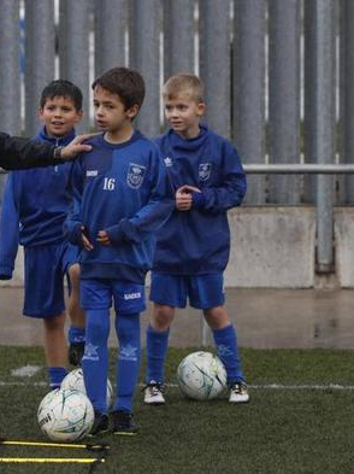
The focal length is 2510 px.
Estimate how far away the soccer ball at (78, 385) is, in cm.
1201.9
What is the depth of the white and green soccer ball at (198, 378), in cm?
1273.4
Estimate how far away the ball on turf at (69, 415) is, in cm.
1091.5
